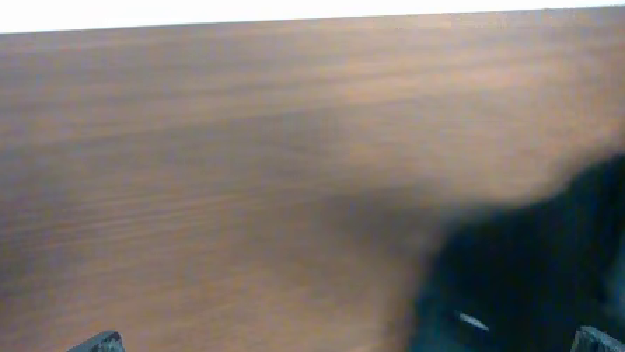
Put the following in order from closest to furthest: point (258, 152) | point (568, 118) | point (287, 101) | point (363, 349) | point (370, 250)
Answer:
point (363, 349)
point (370, 250)
point (258, 152)
point (287, 101)
point (568, 118)

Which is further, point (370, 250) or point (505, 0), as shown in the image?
point (505, 0)

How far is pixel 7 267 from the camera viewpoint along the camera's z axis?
12.92 inches

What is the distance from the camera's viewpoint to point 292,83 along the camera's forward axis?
0.480 meters

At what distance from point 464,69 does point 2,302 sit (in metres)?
0.495

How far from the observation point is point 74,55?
46.3cm

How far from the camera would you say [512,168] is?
448mm

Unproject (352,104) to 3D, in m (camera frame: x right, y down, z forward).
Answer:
(0.042, -0.074, 0.474)

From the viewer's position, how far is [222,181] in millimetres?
395

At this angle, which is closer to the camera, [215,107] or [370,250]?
[370,250]

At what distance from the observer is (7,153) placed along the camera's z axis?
385mm

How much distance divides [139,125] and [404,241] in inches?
10.03

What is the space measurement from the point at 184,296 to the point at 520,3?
23.50 inches

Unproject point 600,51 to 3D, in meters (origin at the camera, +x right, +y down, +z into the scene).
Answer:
(0.405, -0.176, 0.610)

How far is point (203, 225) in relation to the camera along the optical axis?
0.367m

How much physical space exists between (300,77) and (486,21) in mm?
297

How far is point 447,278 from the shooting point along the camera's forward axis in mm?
362

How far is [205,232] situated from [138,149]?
0.102 m

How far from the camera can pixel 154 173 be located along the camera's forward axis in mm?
391

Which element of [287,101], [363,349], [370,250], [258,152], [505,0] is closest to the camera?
[363,349]

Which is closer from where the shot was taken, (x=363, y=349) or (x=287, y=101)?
(x=363, y=349)

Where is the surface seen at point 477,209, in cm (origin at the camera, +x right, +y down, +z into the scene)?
(15.3, 3.1, 41.1)

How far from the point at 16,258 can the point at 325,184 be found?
0.777 feet
